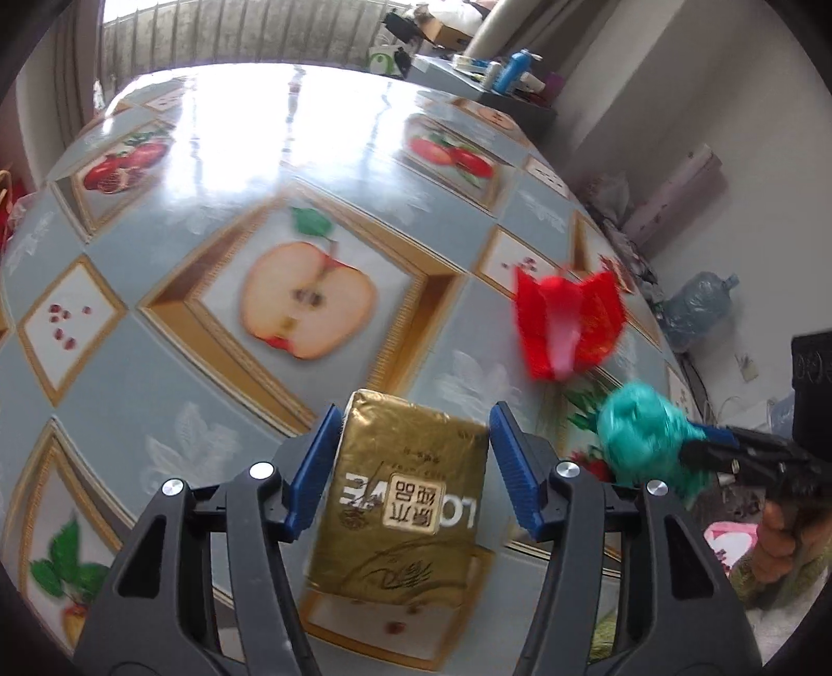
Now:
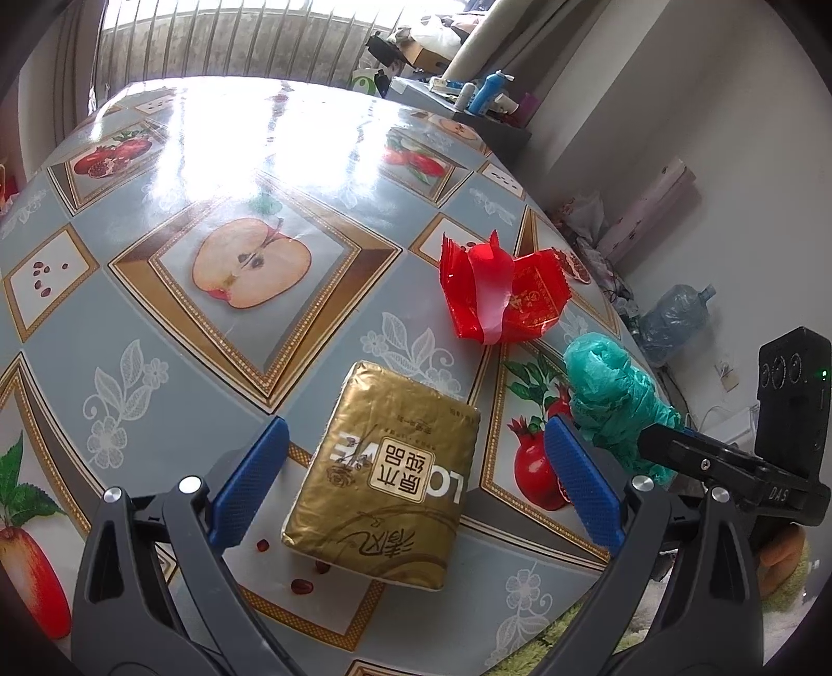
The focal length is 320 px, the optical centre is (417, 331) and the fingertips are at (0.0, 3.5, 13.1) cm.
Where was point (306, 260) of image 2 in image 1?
[370, 294]
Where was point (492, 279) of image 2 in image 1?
[560, 310]
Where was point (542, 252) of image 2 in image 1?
[602, 275]
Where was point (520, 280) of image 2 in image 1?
[582, 305]
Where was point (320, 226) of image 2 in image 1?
[377, 249]
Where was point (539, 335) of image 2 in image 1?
[597, 362]
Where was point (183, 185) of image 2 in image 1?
[213, 200]
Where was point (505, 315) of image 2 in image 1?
[573, 348]
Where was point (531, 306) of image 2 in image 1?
[591, 332]
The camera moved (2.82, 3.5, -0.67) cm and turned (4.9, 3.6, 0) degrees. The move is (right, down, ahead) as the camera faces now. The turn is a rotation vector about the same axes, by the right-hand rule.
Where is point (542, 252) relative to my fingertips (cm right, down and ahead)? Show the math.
Same point in image 1: (602, 275)
Lens distortion: large, but it mostly cancels out here
Without the rotation = (602, 275) rotated by (-4.9, -3.6, 0) degrees = (574, 304)
Parallax in y = 304 - 252 = 52 px
Pixels from centre = 304 - 331 = -27 px
Depth = (focal length * move down - pixels from centre * move ahead) / parallax = (320 * 3.5 - (-27) * (-0.67)) / 52 = (1120 - 18.09) / 52 = 1101.91 / 52 = 21.2 cm
Right of the camera ~ 8.9 cm
Down from the camera ~ -5.6 cm
Offset = (right, down, depth) - fingertips = (8.9, -5.6, 21.2) - (0.0, 3.5, 13.1) = (8.9, -9.1, 8.1) cm
Would the fingertips close on that exact spot? no
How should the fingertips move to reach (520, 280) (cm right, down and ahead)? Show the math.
Same point in image 1: (582, 305)
Lens distortion: large, but it mostly cancels out here
Without the rotation = (582, 305) rotated by (-4.9, -3.6, 0) degrees = (557, 333)
Parallax in y = 333 - 280 = 53 px
Pixels from centre = 333 - 331 = 2 px
Depth = (focal length * move down - pixels from centre * move ahead) / parallax = (320 * 3.5 - 2 * (-0.67)) / 53 = (1120 - (-1.34)) / 53 = 1121.34 / 53 = 21.2 cm
Right of the camera ~ 7.1 cm
Down from the camera ~ -3.5 cm
Offset = (right, down, depth) - fingertips = (7.1, -3.5, 21.2) - (0.0, 3.5, 13.1) = (7.1, -7.0, 8.1) cm
Would the fingertips close on that exact spot? no
